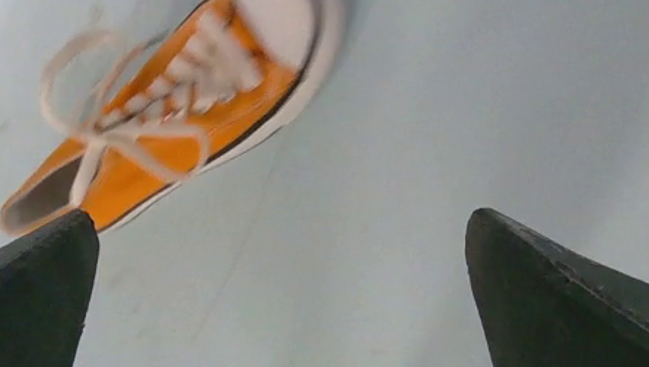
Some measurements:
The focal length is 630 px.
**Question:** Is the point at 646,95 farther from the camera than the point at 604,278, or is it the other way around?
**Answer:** point at 646,95

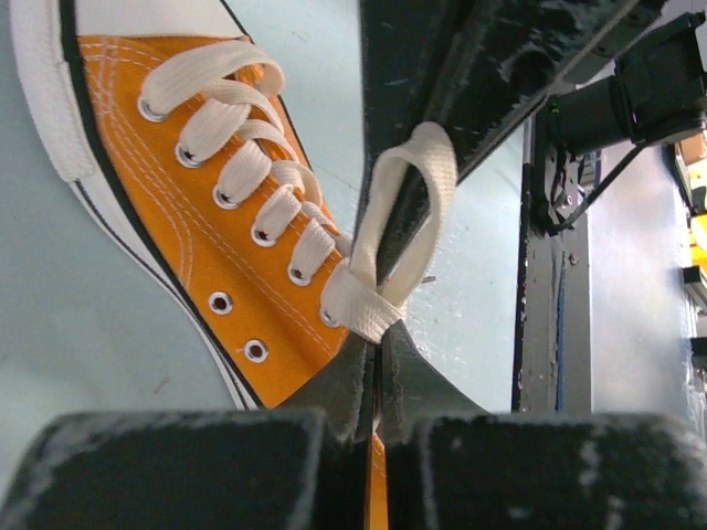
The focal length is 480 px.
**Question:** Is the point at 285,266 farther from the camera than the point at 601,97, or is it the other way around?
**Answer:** point at 601,97

